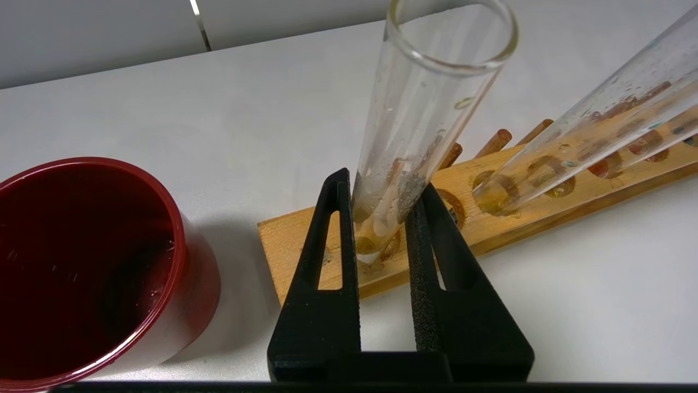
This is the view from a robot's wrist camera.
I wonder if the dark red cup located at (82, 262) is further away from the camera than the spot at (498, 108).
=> No.
